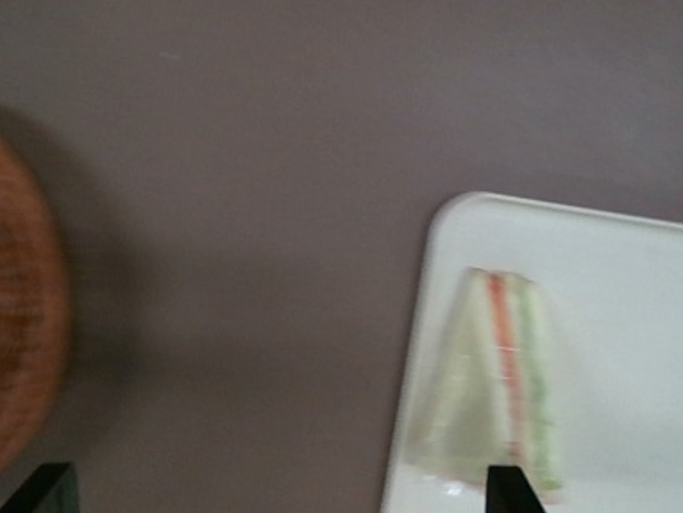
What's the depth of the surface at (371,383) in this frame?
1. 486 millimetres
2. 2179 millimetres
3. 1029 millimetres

1

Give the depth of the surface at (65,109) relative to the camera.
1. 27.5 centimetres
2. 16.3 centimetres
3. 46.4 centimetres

3

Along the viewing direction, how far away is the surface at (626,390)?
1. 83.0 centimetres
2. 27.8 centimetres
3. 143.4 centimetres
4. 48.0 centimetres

4

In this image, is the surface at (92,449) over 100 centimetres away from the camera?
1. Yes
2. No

2

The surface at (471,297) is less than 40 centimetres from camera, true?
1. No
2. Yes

1

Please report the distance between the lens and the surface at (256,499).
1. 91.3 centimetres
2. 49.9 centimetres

2

